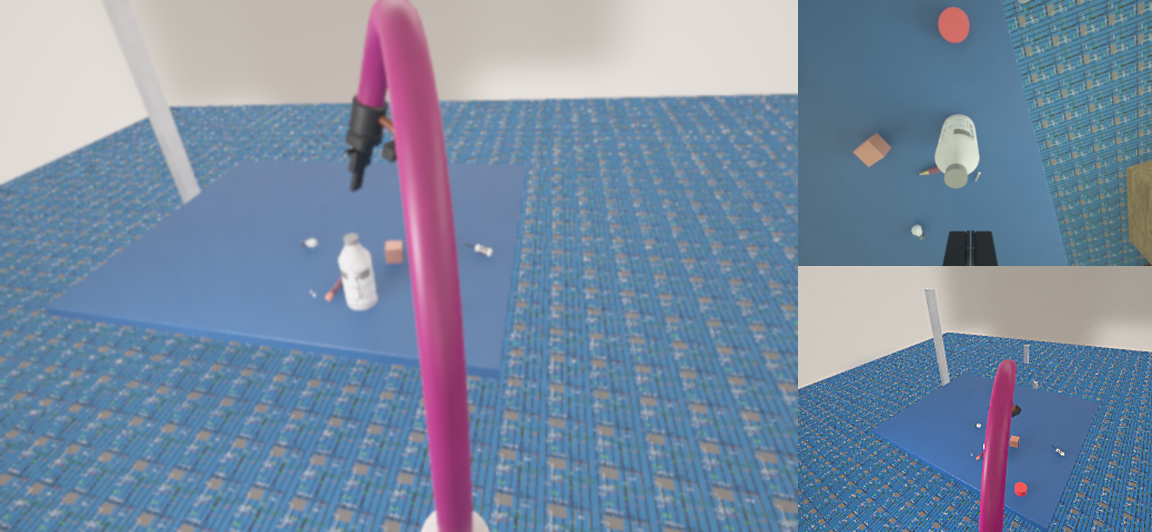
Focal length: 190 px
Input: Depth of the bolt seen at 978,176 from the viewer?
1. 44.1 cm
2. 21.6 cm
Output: 1.
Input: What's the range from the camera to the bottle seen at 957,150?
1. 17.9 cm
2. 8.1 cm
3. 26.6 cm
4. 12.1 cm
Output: 3.
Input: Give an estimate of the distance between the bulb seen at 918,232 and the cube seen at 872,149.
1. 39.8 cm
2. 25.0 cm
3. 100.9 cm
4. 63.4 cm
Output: 2.
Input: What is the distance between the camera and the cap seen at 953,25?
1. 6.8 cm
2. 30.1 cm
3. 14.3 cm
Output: 2.
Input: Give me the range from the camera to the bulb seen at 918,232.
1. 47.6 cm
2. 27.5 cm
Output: 1.
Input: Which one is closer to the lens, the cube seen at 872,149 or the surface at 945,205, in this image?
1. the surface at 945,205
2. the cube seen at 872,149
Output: 2.
